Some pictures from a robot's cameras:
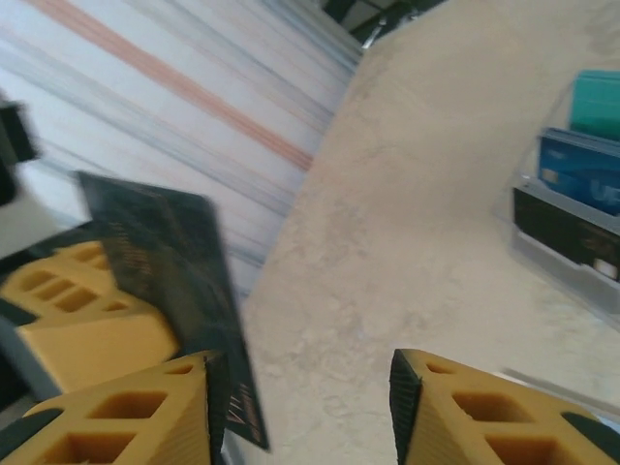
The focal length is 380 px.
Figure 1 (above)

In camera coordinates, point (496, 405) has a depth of 7.1 cm.
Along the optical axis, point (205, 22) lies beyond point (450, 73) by 19.5 cm.
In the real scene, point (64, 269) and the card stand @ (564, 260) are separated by 26.3 cm, point to point.
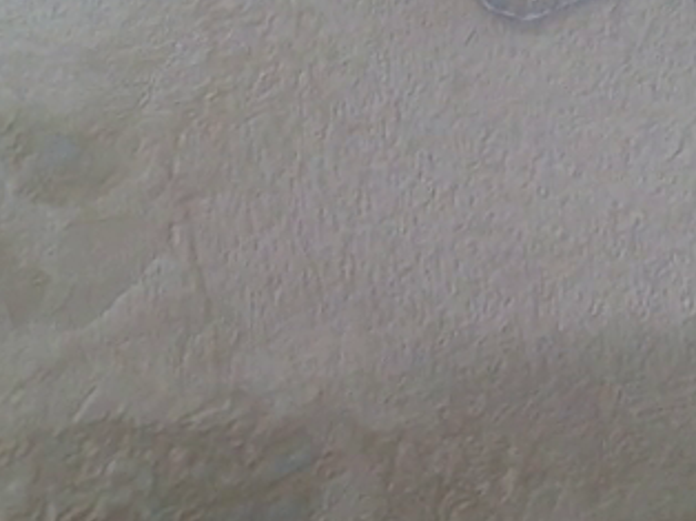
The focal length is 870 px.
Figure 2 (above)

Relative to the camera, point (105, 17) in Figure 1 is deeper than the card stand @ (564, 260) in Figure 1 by 38.0 cm.
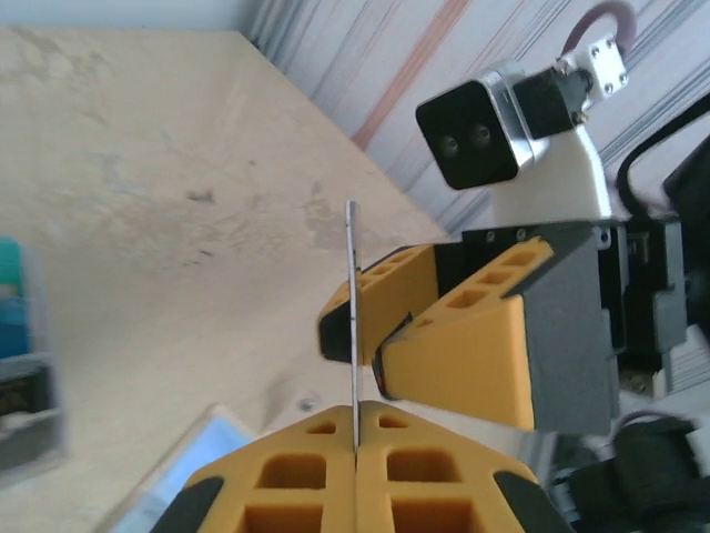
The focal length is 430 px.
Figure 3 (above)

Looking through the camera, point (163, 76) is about 53.7 cm away.
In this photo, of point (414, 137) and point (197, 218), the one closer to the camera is point (197, 218).
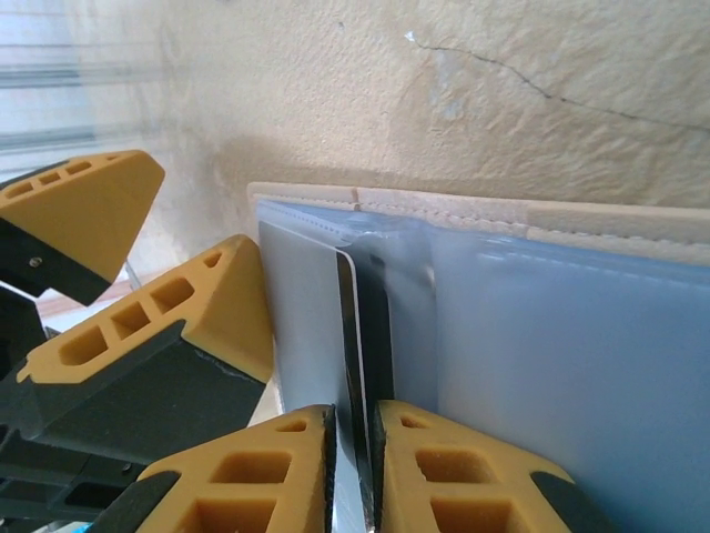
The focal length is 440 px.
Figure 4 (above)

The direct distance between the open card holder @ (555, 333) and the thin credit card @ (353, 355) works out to 4.4 cm.
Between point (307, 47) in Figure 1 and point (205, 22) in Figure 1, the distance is 20.0 cm.
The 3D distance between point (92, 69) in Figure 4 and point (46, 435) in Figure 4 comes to 40.9 cm.
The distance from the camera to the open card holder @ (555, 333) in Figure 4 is 6.1 cm.
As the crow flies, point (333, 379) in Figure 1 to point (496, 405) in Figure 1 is 36.9 cm.
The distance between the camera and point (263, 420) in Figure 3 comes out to 33.9 cm.
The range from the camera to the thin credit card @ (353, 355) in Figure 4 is 9.4 cm.
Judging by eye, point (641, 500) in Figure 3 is 36.7 cm from the camera.
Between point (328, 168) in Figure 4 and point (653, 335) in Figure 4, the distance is 7.5 cm.
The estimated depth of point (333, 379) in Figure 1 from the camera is 41.6 cm.
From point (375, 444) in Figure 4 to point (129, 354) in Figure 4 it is 5.9 cm.
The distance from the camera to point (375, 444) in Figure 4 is 8.6 cm.
